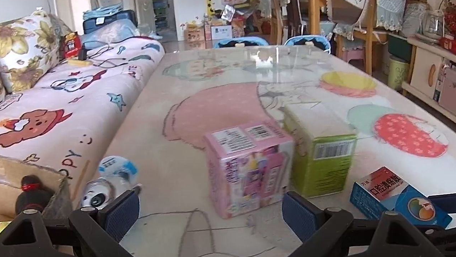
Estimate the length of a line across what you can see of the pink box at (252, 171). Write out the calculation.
Real size ≈ 7.3 cm
Opposite edges: (245, 125), (258, 208)
Size in the image = sqrt((258 - 245)^2 + (208 - 125)^2) = 84 px
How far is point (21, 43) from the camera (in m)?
0.904
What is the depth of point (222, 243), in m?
0.196
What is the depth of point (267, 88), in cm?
49.8
